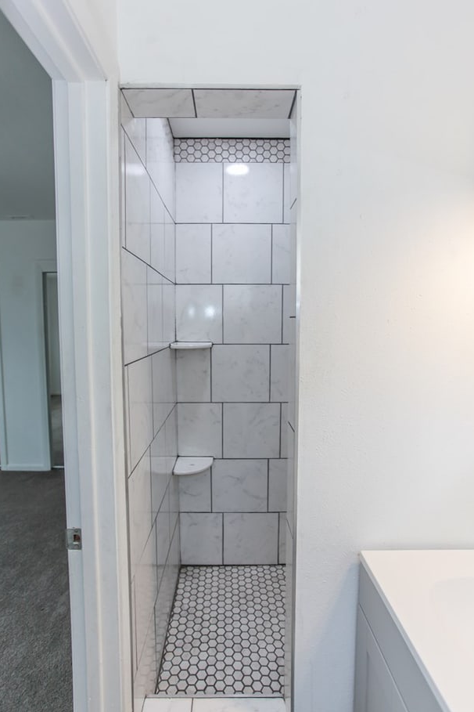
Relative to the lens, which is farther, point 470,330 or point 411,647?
point 470,330

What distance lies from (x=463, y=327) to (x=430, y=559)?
0.62 metres

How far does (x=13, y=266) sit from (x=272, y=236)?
278cm

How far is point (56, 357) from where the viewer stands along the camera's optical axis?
13.3 feet

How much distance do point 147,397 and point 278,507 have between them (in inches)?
46.4

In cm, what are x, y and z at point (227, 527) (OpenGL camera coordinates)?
(-5, -94, -202)

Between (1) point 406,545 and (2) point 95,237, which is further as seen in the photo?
(1) point 406,545

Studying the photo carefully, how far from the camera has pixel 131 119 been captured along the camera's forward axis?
103cm

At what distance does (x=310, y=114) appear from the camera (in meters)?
0.92

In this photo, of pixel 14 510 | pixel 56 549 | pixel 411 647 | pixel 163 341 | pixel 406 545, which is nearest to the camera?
pixel 411 647

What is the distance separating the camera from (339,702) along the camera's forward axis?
105cm

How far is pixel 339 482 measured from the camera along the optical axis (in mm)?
999

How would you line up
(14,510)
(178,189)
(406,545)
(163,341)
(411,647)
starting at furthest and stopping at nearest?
(14,510) → (178,189) → (163,341) → (406,545) → (411,647)

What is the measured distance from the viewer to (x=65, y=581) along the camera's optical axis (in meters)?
2.02

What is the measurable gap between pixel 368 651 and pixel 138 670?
2.15ft

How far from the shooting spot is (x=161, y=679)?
54.2 inches

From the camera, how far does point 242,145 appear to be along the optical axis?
73.1 inches

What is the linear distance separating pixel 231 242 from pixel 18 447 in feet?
10.1

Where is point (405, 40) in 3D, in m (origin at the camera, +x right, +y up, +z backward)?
(0.43, 0.80, -0.91)

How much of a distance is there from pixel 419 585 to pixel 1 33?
75.9 inches

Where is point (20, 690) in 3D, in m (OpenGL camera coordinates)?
(-0.83, -1.28, -1.40)

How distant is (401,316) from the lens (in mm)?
971

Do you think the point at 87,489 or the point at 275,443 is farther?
the point at 275,443
